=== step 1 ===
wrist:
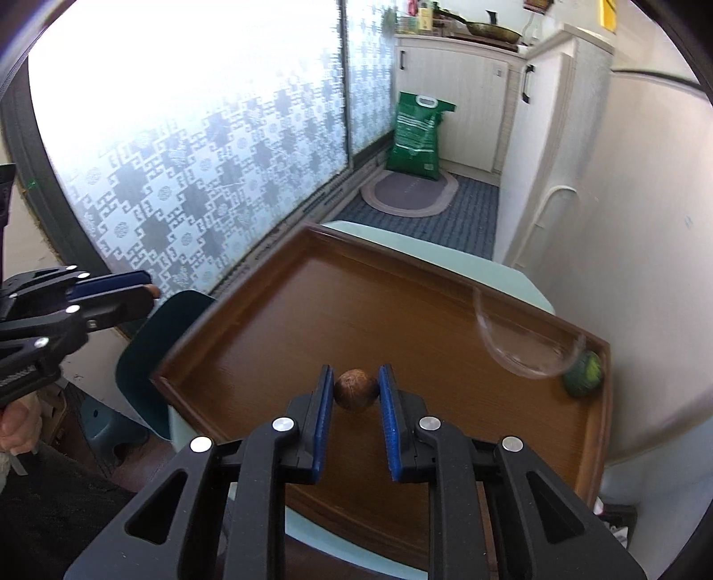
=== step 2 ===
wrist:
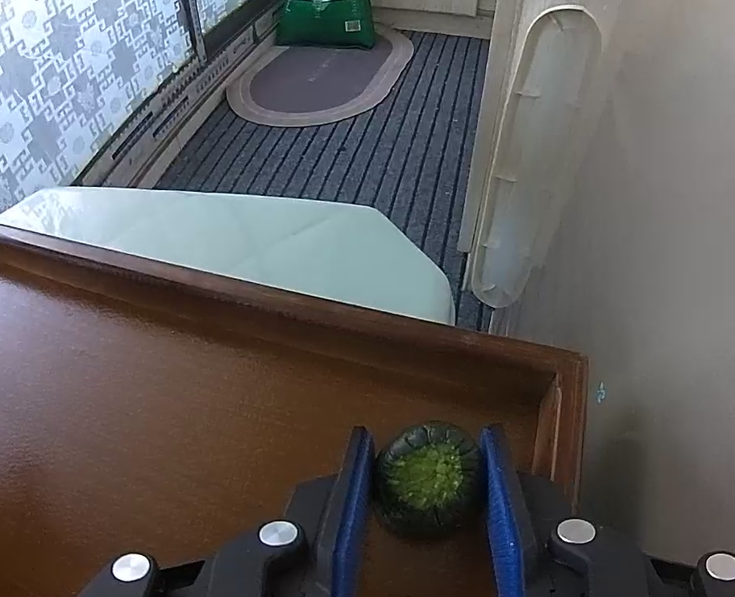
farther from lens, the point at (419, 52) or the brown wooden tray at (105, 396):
The point at (419, 52).
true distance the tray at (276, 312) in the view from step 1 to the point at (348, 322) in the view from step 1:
5.2 centimetres.
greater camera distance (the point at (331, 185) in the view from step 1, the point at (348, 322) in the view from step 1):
The point at (331, 185) in the view from step 1.
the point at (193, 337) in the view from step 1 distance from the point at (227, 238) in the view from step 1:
52.0 centimetres.
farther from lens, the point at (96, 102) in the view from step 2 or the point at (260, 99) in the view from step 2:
The point at (260, 99) in the view from step 2.
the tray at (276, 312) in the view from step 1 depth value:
18.6 centimetres.
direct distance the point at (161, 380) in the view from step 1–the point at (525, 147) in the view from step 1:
82.4 centimetres.
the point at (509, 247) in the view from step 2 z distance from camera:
59.5 centimetres.
